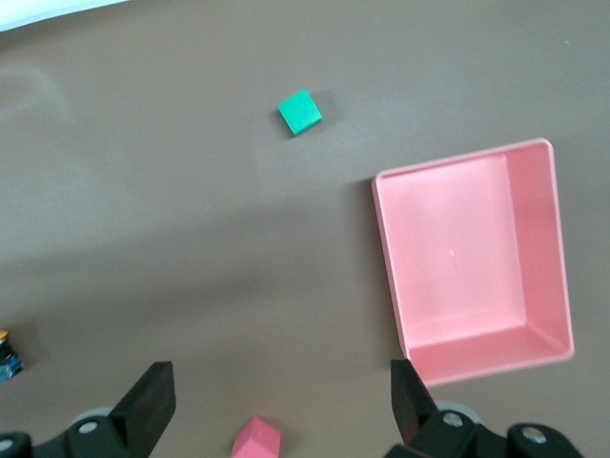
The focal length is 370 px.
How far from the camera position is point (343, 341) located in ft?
2.10

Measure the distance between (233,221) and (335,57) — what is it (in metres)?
0.30

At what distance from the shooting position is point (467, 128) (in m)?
0.59

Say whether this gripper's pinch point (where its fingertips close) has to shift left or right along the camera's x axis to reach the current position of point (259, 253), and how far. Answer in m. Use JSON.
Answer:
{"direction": "left", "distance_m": 0.069}

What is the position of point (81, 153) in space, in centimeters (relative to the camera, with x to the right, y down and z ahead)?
(-36.5, -12.5, 59.2)

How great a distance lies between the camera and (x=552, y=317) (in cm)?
56.6

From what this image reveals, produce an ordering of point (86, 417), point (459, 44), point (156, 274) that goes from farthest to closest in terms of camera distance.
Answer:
point (156, 274) > point (459, 44) > point (86, 417)

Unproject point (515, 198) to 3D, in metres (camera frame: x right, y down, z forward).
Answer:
(0.336, -0.051, 0.593)

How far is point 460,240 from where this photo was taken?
0.61 meters

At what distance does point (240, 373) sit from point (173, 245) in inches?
9.97

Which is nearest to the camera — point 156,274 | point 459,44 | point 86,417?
point 86,417

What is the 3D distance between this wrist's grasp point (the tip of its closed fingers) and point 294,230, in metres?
0.45

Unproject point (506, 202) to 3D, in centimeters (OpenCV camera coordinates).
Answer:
(32.8, -4.6, 60.3)

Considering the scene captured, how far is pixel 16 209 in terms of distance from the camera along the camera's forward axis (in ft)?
1.99

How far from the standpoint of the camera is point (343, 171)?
0.60 meters

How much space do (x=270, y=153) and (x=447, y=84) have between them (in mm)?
299

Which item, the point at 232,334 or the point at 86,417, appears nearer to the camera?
the point at 86,417

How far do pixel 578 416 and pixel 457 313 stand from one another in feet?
1.00

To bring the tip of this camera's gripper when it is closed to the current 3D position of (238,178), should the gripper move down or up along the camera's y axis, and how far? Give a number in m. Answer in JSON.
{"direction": "up", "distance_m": 0.143}

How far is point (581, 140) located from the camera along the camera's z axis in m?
0.59

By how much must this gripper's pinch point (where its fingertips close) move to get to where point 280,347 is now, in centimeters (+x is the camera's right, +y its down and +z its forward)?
(-3.6, 14.5, 47.9)

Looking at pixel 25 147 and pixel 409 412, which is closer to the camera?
pixel 409 412

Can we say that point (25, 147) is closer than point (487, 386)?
Yes

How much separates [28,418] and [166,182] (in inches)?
19.87

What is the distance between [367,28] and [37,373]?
2.652 ft

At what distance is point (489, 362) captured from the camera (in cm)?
56.4

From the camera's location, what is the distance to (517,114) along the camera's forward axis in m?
0.58
